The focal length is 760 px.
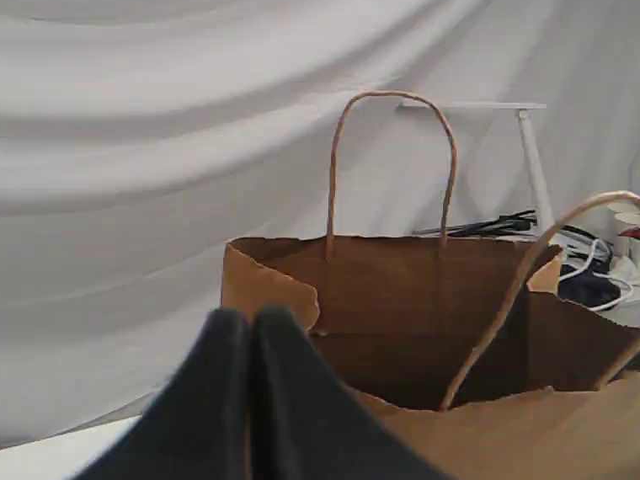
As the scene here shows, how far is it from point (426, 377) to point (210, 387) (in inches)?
16.43

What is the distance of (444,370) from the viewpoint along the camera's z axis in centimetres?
49.3

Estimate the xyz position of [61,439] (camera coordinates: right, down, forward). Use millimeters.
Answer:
(-240, 185, 704)

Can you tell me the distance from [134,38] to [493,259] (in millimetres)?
784

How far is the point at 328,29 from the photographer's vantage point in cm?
123.2

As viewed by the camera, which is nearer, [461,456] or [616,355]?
[461,456]

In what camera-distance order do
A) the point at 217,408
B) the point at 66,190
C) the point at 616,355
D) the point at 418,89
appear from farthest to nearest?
1. the point at 418,89
2. the point at 66,190
3. the point at 616,355
4. the point at 217,408

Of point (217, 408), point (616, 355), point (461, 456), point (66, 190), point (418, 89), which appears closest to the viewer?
point (217, 408)

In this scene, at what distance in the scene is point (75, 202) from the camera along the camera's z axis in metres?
1.12

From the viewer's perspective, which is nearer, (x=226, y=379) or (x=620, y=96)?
(x=226, y=379)

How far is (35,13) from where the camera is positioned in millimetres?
1012

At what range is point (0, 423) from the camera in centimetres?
120.5

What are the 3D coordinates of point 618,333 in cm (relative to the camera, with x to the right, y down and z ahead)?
(14.1, 4.4, 38.7)

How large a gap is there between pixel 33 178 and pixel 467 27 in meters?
0.83

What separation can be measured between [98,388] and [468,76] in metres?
0.88

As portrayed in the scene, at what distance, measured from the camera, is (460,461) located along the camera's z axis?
31.2 centimetres

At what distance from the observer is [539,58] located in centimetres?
152.9

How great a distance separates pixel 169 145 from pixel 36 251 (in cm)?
26.1

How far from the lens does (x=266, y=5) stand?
3.871ft

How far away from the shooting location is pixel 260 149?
124.5 cm

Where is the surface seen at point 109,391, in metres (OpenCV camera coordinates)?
(-0.360, 0.259, 1.296)

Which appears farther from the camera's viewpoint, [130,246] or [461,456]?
[130,246]

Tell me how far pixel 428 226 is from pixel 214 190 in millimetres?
464
